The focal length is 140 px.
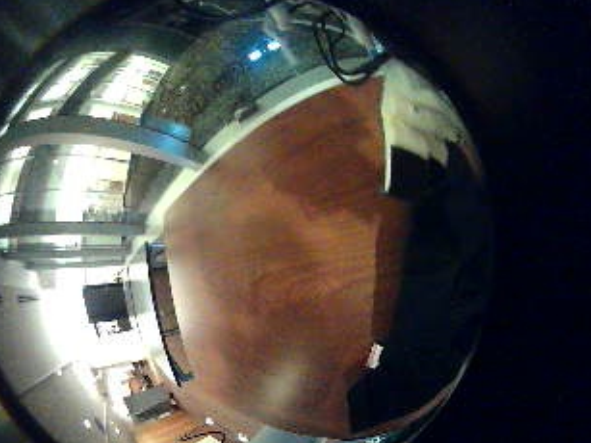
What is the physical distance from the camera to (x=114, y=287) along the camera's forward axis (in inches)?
54.18

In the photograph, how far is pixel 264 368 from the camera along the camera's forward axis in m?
0.160

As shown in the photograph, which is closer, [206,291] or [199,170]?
[206,291]

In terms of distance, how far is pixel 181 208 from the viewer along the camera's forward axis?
0.286 metres

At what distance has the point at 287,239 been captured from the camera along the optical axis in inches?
7.33

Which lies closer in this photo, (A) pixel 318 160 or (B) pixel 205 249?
(A) pixel 318 160

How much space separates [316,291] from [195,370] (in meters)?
0.450

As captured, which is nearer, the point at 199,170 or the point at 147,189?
the point at 199,170

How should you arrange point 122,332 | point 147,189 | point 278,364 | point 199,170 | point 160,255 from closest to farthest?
1. point 278,364
2. point 199,170
3. point 147,189
4. point 160,255
5. point 122,332

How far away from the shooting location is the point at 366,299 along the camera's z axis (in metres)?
0.146

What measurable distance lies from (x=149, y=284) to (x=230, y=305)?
0.560 meters

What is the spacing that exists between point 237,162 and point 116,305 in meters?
5.198

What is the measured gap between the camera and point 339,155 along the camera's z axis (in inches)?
7.04

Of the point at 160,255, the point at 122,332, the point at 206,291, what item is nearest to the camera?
the point at 206,291

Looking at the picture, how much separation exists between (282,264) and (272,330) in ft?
0.327

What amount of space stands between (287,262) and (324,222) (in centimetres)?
6.6

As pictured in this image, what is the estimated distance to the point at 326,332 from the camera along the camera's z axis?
151 mm

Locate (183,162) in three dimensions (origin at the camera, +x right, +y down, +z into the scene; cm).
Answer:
(-55.3, -34.8, 59.5)

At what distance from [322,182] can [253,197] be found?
100mm

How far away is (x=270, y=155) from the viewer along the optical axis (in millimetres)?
212

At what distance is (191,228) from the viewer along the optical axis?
0.855 feet

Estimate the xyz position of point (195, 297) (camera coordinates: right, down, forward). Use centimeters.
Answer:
(-20.9, 16.7, 23.2)

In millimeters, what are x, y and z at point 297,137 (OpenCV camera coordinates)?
(10, -119, 201)
